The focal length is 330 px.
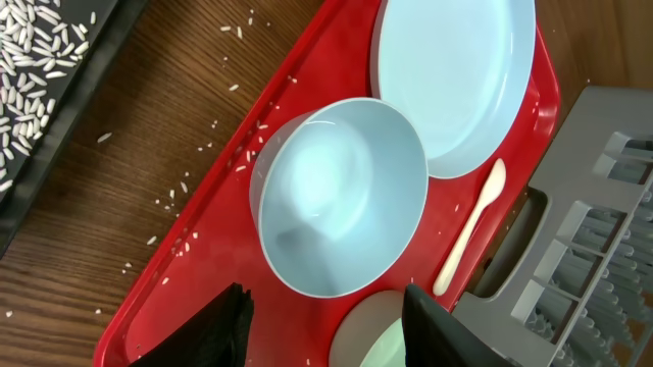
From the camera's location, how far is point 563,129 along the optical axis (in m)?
0.41

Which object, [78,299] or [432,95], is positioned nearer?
[78,299]

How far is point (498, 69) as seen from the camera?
0.975ft

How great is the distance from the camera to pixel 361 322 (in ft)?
0.85

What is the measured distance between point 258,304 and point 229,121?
0.13m

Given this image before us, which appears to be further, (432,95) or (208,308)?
(432,95)

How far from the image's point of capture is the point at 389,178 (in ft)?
0.78

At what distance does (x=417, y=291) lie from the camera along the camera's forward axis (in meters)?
0.09

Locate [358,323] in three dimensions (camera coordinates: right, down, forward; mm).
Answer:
(25, 110, 262)

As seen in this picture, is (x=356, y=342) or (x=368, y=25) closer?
(x=368, y=25)

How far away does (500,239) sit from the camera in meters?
0.41

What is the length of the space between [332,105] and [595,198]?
34.7cm

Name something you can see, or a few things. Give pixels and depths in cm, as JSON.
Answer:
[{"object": "pale blue bowl", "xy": [342, 194], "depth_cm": 24.3}]

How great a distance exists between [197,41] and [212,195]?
8.4cm

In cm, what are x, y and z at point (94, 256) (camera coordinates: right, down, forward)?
(-12.1, 3.7, 17.0)

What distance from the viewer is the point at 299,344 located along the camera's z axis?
262 millimetres

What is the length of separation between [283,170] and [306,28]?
8.8cm

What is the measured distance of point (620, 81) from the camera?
0.47 metres
